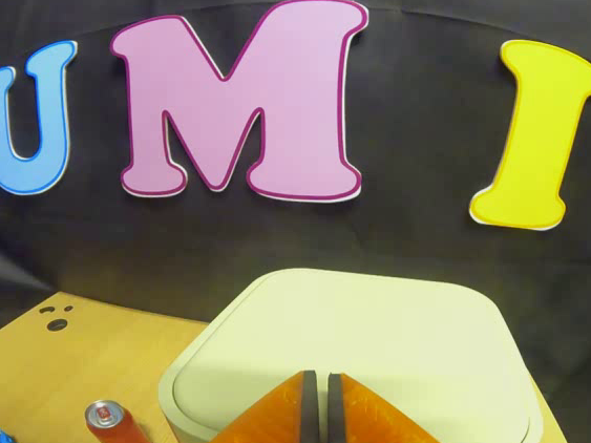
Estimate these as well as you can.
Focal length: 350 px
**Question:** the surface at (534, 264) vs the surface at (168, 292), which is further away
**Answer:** The surface at (168, 292) is farther.

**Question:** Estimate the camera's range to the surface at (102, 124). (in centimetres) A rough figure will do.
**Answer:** It's roughly 43 cm from the lens.

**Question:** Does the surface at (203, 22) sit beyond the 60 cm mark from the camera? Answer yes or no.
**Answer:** no

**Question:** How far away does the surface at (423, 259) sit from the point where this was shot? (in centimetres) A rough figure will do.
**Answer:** That's 46 cm.

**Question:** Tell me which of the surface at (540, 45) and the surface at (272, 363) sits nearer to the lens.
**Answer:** The surface at (272, 363), it seems.

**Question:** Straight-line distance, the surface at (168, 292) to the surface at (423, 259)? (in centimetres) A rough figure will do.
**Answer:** 46 cm or so.

